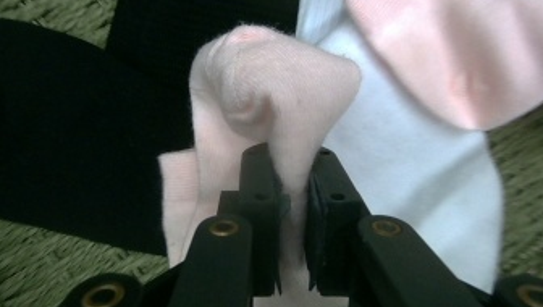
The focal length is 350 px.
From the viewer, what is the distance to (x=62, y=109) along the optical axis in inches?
5.30

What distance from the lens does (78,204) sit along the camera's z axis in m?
0.142

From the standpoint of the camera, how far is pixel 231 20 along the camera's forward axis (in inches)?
5.82

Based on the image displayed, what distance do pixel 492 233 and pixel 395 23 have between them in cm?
10.2

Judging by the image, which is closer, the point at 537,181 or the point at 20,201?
the point at 20,201

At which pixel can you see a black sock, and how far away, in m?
[39, 133], 0.135 m

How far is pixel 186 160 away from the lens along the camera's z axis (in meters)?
0.128

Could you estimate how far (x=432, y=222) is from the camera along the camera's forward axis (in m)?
0.154

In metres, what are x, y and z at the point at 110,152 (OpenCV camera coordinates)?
(-0.065, 0.000, 0.138)

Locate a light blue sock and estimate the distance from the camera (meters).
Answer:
(411,151), 0.142 meters

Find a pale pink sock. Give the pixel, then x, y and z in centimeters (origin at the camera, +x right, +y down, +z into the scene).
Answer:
(265, 84), at (-0.2, -1.8, 9.1)

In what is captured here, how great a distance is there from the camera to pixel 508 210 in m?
0.177

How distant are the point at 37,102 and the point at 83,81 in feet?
0.067

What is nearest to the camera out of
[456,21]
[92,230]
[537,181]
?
[456,21]

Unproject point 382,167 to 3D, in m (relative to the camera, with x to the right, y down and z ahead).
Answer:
(0.043, 0.005, 0.141)

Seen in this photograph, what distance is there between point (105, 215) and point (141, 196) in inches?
0.74

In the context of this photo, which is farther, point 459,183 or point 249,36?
point 459,183

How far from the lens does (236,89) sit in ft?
0.305

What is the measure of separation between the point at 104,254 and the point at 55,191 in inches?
1.37

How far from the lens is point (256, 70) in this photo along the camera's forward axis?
3.59 inches
